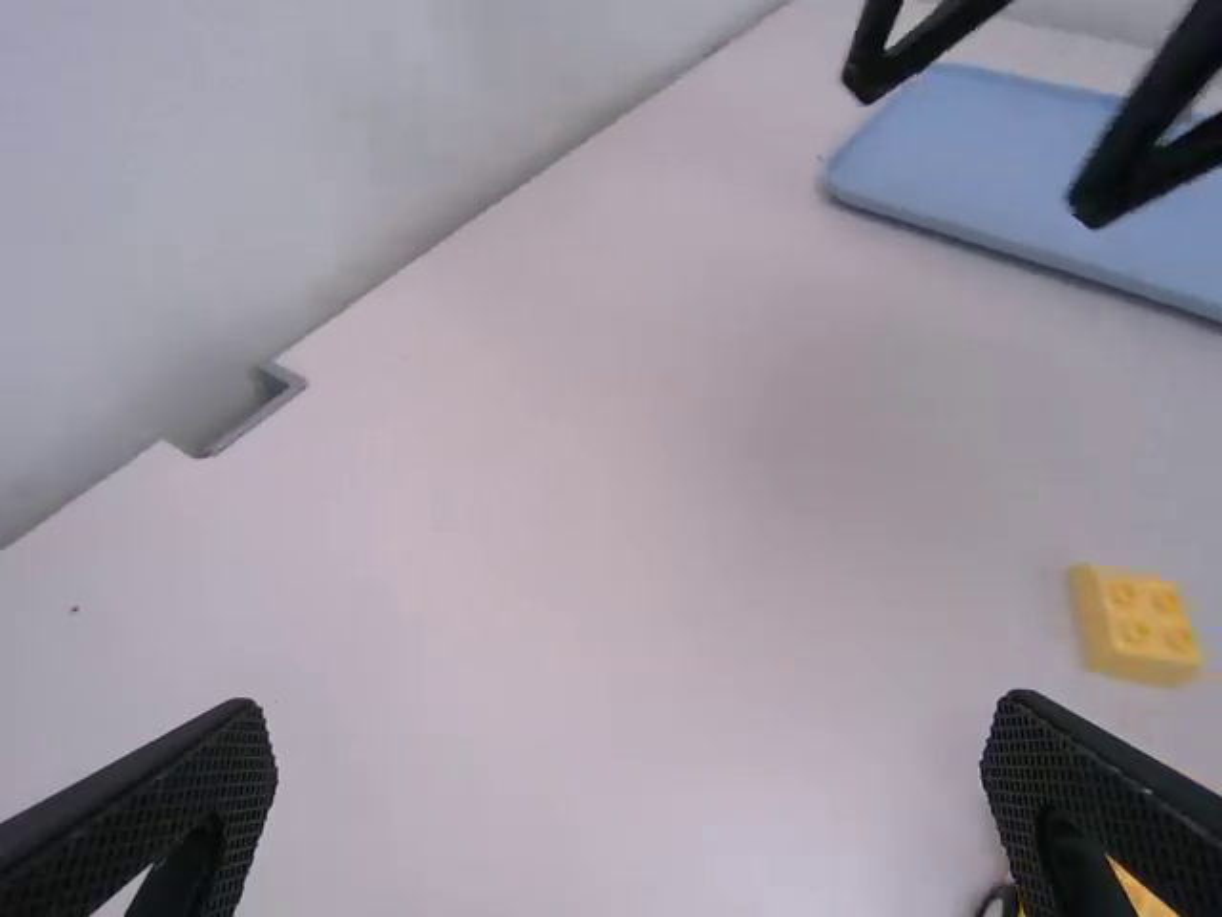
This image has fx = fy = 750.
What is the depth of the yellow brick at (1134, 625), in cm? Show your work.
True size ≈ 4.1 cm
Opposite edges: (1125, 677), (1143, 577)
Apparent size = √((1143 - 1125)² + (677 - 577)²) = 102 px
Depth = focal length · true size / apparent size = 750 · 4.1 / 102 = 30.1 cm
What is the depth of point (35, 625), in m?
0.29
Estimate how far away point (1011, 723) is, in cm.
8.9
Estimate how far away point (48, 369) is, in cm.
32.5
